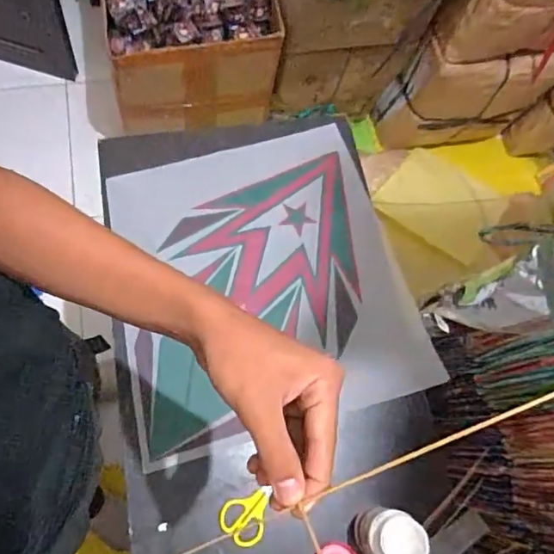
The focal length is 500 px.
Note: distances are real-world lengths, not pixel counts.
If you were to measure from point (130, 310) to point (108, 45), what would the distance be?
3.784ft

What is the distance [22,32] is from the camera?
151.6 cm

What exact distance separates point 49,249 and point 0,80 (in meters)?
1.64

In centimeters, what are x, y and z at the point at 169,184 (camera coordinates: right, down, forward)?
(-16.9, -14.2, 75.0)

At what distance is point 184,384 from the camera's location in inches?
25.56

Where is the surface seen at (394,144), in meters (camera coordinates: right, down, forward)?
(0.378, -0.459, 1.812)

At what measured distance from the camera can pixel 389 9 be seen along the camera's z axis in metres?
1.24

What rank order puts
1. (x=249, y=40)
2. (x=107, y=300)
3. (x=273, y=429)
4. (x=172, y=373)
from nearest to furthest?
(x=273, y=429), (x=107, y=300), (x=172, y=373), (x=249, y=40)

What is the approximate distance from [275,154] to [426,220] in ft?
3.17

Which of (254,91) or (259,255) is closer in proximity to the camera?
(259,255)

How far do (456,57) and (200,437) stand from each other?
1.24m

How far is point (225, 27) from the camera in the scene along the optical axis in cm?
126.7

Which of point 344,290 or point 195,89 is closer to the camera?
point 344,290

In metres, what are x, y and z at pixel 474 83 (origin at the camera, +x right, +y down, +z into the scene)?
(0.513, -0.529, 1.470)

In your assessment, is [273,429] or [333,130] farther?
[333,130]

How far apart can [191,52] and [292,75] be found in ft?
1.19

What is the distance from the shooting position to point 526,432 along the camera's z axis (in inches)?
27.81

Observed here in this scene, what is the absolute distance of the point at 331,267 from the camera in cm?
74.8

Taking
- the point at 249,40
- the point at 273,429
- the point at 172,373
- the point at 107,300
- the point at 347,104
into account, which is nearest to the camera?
the point at 273,429

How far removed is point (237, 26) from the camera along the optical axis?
1.26 metres

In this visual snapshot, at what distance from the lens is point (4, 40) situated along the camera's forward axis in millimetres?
1528

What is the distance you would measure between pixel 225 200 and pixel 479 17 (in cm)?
93.4

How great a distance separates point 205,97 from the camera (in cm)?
133.1
